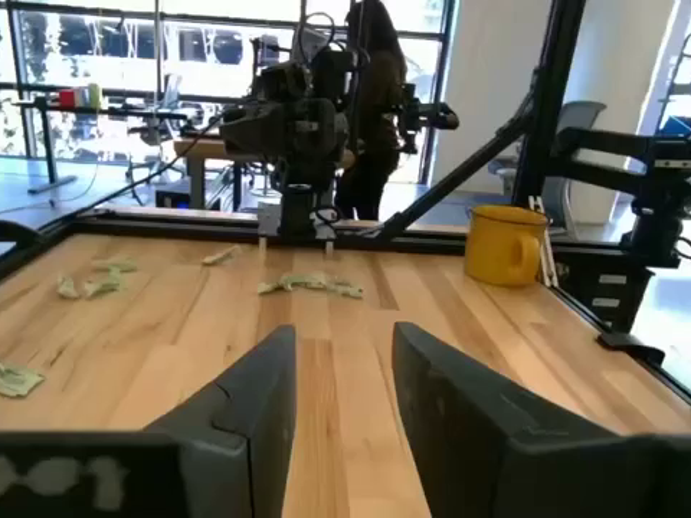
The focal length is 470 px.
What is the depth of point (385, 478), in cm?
31.7
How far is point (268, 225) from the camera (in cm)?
77.4
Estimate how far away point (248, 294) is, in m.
0.578
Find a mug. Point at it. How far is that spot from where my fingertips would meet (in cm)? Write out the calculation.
Where the fingertips would meet: pixel (350, 345), depth ≈ 11.0 cm
Mug: pixel (507, 228), depth ≈ 62.8 cm
Ahead = object depth − fingertip depth = 62.8 − 11.0 = 51.8 cm
Right of the fingertips ≈ 26.1 cm
Down from the fingertips ≈ -6.7 cm
Distance = √(ahead² + right² + down²) = √(51.8² + 26.1² + (-6.7)²) = 58.4 cm
